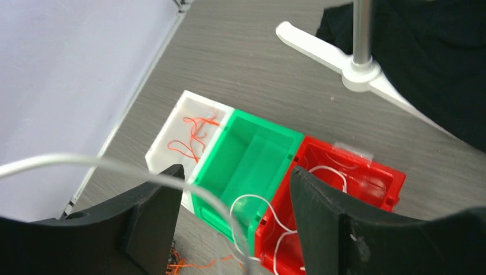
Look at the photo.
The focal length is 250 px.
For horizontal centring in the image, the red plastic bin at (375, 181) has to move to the left.
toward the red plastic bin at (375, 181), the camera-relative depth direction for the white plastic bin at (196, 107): closer
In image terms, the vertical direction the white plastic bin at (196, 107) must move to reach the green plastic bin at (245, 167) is down.
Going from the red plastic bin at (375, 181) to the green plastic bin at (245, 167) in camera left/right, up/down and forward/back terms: 16.0 cm left, 0.5 cm up and 12.1 cm forward.
